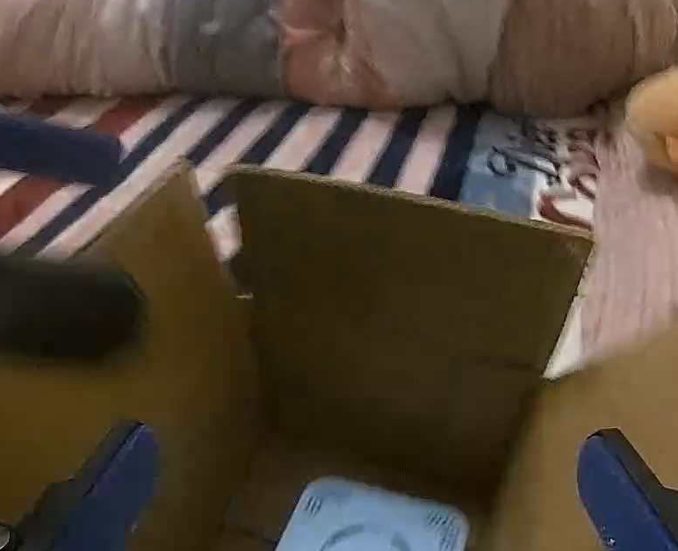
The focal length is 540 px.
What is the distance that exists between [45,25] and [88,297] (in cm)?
70.2

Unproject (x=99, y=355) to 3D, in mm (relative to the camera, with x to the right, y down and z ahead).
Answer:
(-37, 12, 78)

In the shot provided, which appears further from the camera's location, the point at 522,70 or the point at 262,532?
the point at 522,70

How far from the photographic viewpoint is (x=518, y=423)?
8.68 inches

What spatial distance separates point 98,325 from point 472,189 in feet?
1.52

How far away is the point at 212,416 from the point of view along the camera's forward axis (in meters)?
0.23

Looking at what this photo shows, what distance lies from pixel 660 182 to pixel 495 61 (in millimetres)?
232

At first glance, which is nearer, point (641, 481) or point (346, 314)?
point (641, 481)

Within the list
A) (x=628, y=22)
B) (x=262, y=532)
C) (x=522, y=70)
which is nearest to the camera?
(x=262, y=532)

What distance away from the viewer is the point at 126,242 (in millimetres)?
170

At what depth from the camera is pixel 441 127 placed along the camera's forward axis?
1.962 feet

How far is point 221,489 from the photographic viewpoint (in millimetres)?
255

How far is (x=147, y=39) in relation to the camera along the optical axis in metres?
0.59

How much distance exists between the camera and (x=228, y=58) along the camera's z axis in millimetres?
599

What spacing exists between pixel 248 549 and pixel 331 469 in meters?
0.06

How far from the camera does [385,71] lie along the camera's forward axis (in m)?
0.57

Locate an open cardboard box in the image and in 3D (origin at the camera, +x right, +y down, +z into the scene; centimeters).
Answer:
[417, 297], at (2.9, 0.8, 19.7)

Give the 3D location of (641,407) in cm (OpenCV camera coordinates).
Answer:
(9.1, 4.0, 14.2)
